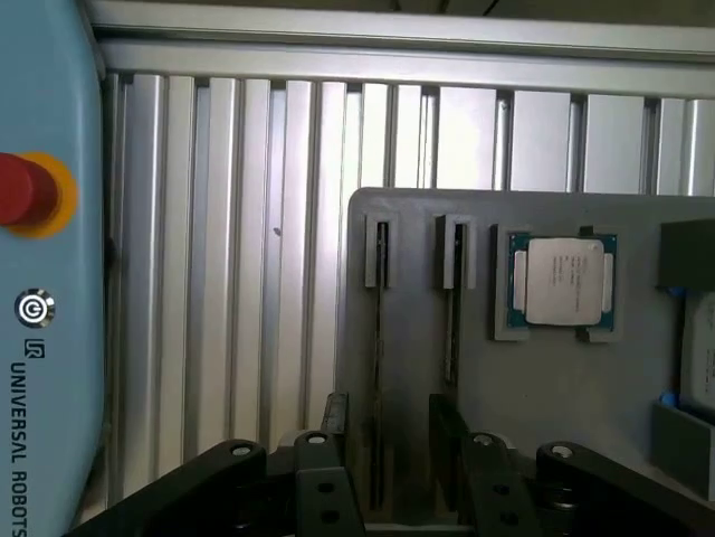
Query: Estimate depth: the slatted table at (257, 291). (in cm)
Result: 23.8 cm
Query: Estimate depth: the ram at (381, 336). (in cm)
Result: 22.4 cm
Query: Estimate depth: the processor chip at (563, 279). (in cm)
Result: 21.3 cm
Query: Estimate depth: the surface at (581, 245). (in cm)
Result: 21.3 cm
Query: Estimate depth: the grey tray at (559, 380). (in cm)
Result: 22.8 cm
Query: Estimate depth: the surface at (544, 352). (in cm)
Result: 22.7 cm
